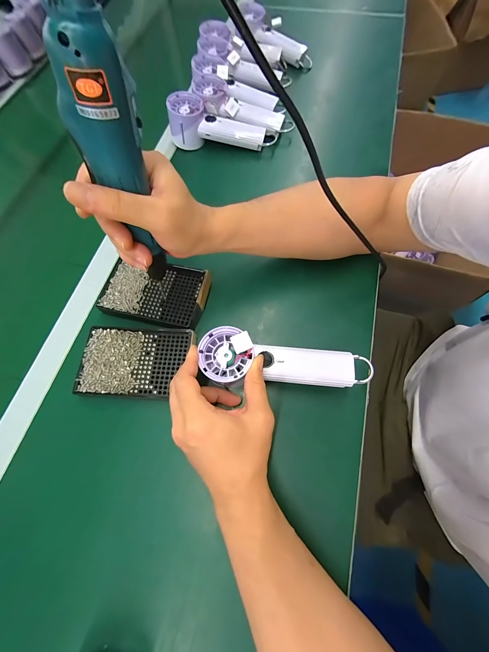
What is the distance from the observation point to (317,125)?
0.502 metres

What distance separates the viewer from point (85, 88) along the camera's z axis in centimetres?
13.8

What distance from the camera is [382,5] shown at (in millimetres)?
631

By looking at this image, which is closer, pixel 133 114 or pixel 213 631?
pixel 133 114

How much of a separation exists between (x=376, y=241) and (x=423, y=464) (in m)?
0.302

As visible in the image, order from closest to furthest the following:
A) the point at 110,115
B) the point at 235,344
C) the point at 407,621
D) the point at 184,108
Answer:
the point at 110,115
the point at 235,344
the point at 184,108
the point at 407,621

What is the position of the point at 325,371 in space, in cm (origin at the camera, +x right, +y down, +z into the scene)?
(9.1, 5.1, 27.8)

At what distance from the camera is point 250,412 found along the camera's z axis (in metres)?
0.230

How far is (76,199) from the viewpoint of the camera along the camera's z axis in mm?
176

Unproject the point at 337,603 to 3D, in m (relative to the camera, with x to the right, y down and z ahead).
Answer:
(0.076, 0.227, 0.202)

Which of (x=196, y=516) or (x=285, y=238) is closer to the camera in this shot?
(x=285, y=238)

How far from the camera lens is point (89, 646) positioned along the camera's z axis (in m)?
0.239

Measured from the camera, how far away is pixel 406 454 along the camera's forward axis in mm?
387

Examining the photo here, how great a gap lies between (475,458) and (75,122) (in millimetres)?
452

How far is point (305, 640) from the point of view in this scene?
0.181 meters

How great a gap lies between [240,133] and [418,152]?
970 millimetres

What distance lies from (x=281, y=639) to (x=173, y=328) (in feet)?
0.974

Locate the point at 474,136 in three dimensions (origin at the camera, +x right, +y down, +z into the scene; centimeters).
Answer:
(90.1, -74.2, 97.0)

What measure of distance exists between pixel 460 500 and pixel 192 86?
2.408 ft

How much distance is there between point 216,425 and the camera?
8.34 inches

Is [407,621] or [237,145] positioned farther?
[407,621]

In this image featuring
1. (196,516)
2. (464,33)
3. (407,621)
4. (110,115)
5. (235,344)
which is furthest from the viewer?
(464,33)

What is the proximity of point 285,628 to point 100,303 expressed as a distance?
0.376m
